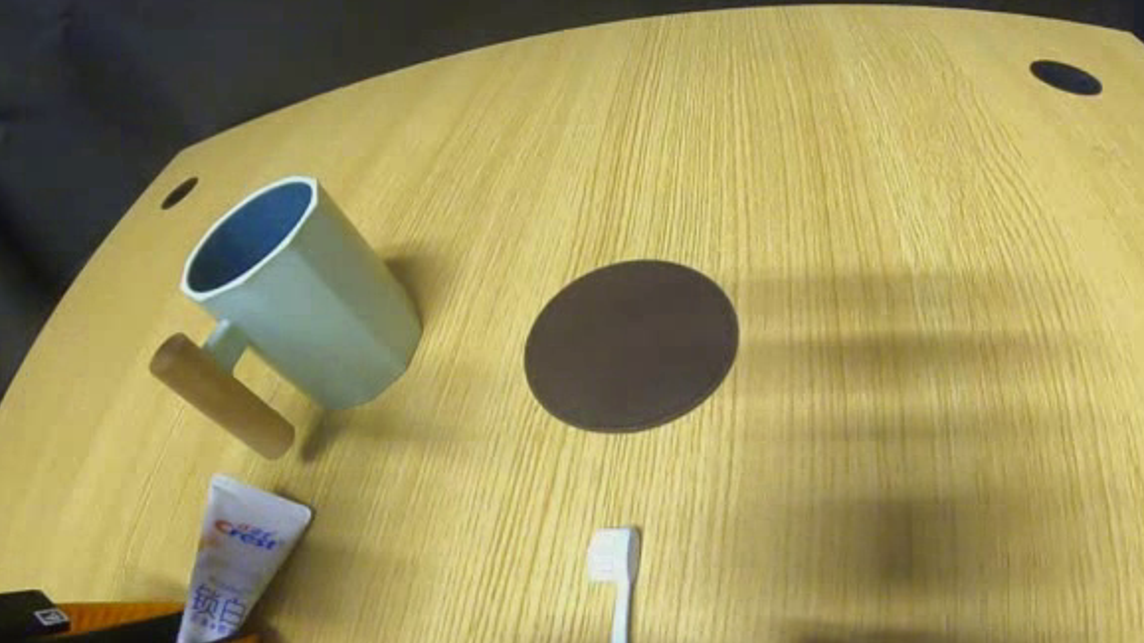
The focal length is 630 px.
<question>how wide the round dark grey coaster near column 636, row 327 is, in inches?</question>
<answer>3.7 inches</answer>
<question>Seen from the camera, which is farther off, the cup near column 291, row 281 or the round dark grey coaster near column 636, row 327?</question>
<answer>the round dark grey coaster</answer>
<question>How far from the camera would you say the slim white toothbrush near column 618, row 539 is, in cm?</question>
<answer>22.2 centimeters</answer>
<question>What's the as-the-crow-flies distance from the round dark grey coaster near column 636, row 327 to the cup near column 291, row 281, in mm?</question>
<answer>148 millimeters</answer>
